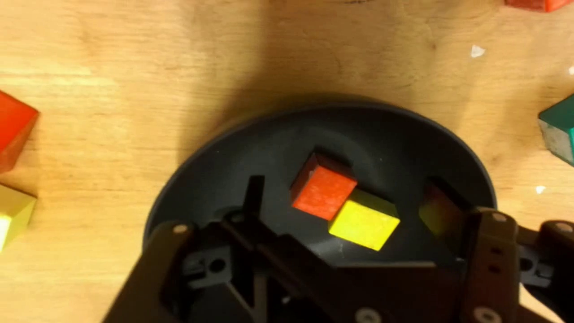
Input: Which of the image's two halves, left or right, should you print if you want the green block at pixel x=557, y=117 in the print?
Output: right
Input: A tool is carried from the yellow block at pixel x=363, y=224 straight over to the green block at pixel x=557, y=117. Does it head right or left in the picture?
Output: right
